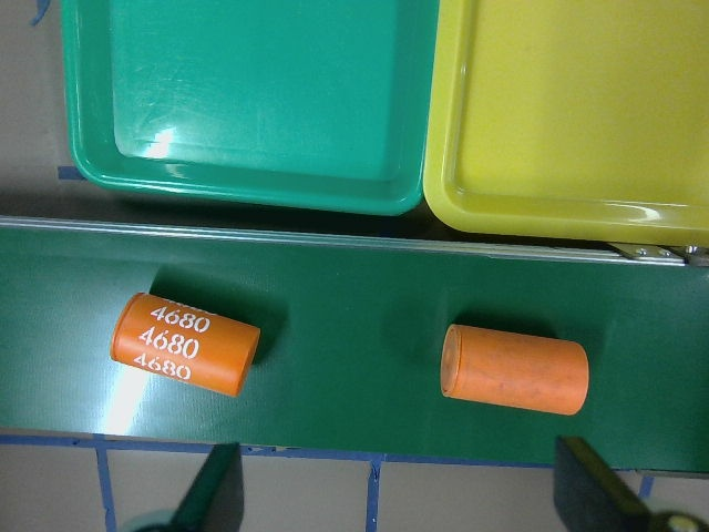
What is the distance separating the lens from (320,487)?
46.1 centimetres

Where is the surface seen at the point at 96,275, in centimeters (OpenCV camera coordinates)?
(-16.9, 0.6, 33.5)

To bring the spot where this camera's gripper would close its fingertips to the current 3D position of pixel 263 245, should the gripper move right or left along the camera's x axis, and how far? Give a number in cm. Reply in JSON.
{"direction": "left", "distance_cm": 7.1}

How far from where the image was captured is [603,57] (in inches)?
13.70

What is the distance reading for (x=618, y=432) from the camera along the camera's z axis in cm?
35.2

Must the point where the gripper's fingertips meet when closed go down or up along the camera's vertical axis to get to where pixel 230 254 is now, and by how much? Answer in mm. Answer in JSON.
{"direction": "up", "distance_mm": 65}

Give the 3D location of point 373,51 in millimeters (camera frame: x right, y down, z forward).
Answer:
(12, -147, 353)

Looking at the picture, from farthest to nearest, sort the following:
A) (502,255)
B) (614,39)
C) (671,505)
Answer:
(671,505)
(614,39)
(502,255)

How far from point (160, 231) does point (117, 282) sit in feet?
0.149

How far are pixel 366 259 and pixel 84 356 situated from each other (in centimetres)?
20.4

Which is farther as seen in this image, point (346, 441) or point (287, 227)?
point (287, 227)

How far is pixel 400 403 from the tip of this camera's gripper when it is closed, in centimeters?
19.6

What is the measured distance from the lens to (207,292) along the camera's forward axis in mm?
336

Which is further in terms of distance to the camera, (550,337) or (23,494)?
(23,494)

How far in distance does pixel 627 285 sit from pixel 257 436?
0.873ft

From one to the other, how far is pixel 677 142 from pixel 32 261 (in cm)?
44.5

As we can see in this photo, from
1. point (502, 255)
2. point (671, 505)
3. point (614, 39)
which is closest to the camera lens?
point (502, 255)

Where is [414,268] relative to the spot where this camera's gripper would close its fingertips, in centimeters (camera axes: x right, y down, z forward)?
(2.5, -5.6, 16.5)

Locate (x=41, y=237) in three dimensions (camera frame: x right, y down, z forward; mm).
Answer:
(-201, -18, 328)

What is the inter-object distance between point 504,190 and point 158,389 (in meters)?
0.283

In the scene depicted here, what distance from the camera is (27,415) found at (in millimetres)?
364

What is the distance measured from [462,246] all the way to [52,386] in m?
0.297

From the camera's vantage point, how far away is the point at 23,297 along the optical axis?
13.39 inches

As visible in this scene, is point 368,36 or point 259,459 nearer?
point 368,36

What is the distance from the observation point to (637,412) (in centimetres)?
34.7

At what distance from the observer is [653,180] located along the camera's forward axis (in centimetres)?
37.0

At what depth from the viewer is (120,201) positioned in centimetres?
39.1
